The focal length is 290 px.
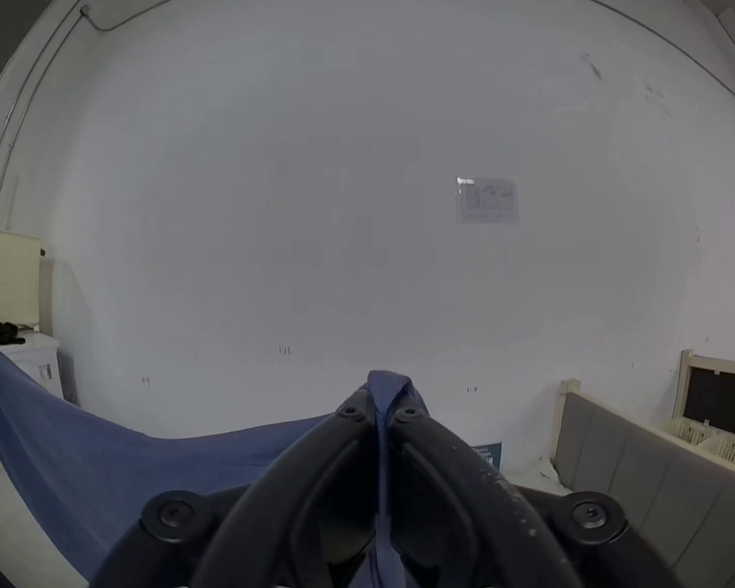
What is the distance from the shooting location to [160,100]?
0.968m

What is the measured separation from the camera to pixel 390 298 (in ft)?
3.003

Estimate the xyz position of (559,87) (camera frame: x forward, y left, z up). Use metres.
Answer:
(0.884, -0.856, 0.914)

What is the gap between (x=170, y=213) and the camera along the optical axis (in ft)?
3.144

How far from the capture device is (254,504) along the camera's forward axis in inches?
2.01

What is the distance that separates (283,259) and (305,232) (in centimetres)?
11.6

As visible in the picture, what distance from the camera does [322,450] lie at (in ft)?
0.243

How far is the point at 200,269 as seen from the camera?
949mm

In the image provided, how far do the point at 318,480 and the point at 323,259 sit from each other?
886 mm

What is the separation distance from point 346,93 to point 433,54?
0.416 m

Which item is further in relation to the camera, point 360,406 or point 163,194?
point 163,194

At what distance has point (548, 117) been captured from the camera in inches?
35.00

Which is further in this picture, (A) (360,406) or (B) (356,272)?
(B) (356,272)

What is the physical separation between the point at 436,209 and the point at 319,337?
561 millimetres

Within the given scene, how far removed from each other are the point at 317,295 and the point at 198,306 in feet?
1.488

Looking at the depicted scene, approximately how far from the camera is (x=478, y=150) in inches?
35.56

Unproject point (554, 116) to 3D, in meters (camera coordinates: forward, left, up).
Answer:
(0.888, -0.774, 0.727)

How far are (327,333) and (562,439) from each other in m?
0.862

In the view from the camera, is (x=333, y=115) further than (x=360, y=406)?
Yes

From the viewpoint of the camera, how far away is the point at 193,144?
954 millimetres

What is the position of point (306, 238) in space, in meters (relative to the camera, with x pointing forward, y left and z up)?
(0.929, 0.202, 0.178)
